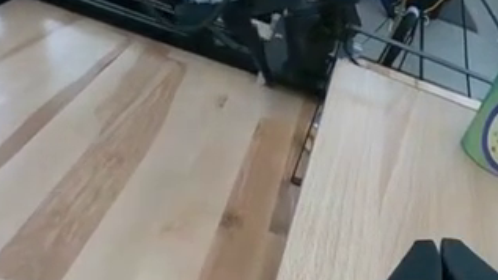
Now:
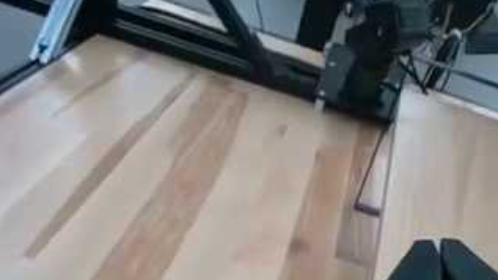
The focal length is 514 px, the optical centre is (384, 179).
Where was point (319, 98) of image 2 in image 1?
[262, 70]
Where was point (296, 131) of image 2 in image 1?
[235, 103]
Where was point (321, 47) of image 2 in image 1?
[268, 19]
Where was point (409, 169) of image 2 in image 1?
[336, 139]
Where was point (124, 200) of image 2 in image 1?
[43, 170]
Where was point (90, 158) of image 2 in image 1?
[6, 125]
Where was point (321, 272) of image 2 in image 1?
[252, 246]
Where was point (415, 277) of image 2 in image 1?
on the gripper
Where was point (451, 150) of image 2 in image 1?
[384, 122]
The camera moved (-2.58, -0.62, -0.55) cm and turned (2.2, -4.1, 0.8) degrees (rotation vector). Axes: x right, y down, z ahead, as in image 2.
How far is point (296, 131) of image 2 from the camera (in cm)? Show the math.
Match in image 1: (235, 103)
Lens distortion: small
Without the rotation = (235, 103) rotated by (-2.2, 4.1, -0.8) degrees = (274, 126)
Parallax in x = 274 - 296 = -22 px
Pixels from centre = 274 - 384 = -110 px
Depth = (focal length * move right - pixels from centre * move ahead) / parallax = (514 * (-2.58) - (-110) * (-0.55)) / (-22) = (-1326.12 - 60.5) / (-22) = -1386.62 / (-22) = 63.0 cm
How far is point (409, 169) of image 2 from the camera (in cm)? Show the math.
Match in image 1: (336, 139)
Lens distortion: small
Without the rotation = (336, 139) rotated by (-2.2, 4.1, -0.8) degrees = (373, 159)
Parallax in x = 373 - 409 = -36 px
Pixels from centre = 373 - 384 = -11 px
Depth = (focal length * move right - pixels from centre * move ahead) / parallax = (514 * (-2.58) - (-11) * (-0.55)) / (-36) = (-1326.12 - 6.05) / (-36) = -1332.17 / (-36) = 37.0 cm
